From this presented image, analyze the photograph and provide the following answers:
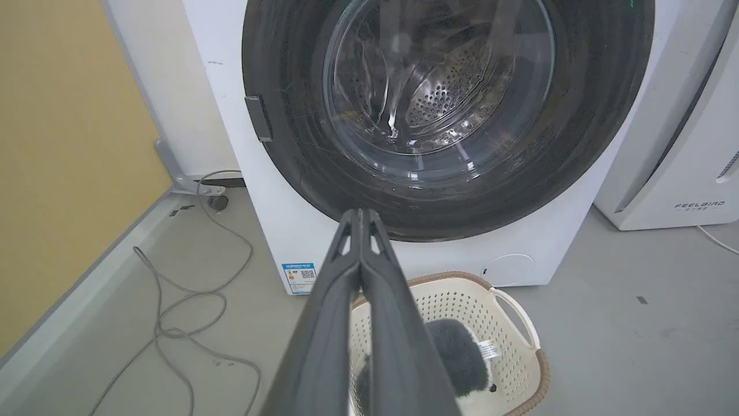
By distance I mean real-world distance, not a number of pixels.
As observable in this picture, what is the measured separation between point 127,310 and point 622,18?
1091 mm

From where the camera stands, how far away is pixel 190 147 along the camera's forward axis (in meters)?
1.01

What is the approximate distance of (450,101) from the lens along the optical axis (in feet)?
1.45

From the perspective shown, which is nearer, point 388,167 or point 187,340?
point 388,167

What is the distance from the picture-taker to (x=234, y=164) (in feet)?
3.44

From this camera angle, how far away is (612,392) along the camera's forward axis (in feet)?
1.54

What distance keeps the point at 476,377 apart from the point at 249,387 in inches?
16.43

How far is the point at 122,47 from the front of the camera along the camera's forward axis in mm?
786

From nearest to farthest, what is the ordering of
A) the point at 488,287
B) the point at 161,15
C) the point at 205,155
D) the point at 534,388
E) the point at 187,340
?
the point at 534,388, the point at 488,287, the point at 187,340, the point at 161,15, the point at 205,155

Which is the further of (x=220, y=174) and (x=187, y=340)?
(x=220, y=174)

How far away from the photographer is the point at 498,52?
387 millimetres

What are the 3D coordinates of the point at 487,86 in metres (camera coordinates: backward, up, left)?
(-0.424, 0.177, -0.186)

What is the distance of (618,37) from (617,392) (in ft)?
1.89

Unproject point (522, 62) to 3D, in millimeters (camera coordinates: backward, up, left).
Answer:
(-382, 195, -219)

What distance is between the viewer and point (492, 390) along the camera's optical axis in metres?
0.43

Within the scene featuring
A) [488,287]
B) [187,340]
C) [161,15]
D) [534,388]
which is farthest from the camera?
[161,15]

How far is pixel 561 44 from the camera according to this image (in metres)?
0.33

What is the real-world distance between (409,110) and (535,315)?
519mm

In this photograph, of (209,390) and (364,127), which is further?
(209,390)

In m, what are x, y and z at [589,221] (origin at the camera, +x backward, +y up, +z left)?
(-0.811, -0.058, -0.665)

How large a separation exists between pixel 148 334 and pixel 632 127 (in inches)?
50.96

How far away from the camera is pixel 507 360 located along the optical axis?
0.44 m

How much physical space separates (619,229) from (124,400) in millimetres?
1262
